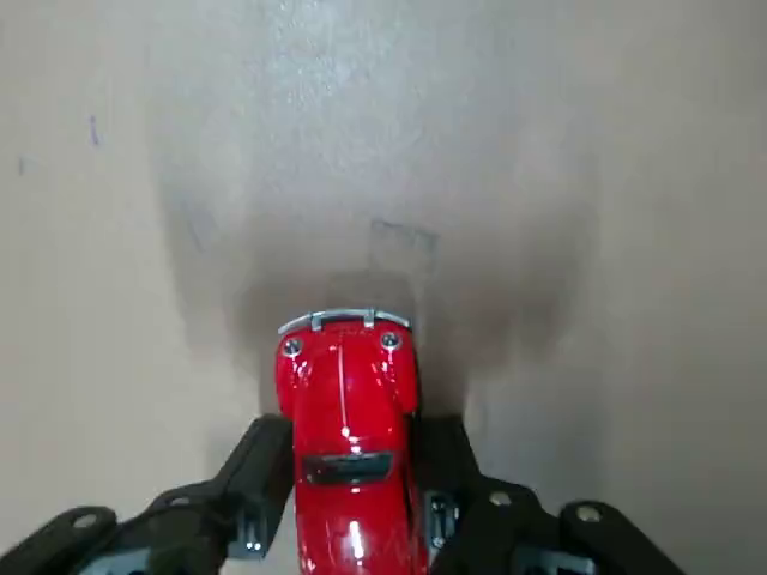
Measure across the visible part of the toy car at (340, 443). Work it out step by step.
Physical size ≈ 3.2 cm
Endpoints: (294, 446), (408, 440)
Size in the image = sqrt((408 - 294)^2 + (446 - 440)^2) = 114 px
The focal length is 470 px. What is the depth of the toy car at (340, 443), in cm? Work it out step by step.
Depth = focal length * physical size / size in the image = 470 * 3.2 / 114 = 13.2 cm
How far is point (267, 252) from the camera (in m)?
0.159
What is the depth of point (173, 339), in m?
0.166
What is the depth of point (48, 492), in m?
0.179
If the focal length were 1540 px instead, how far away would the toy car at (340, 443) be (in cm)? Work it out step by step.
Depth = focal length * physical size / size in the image = 1540 * 3.2 / 114 = 43.2 cm
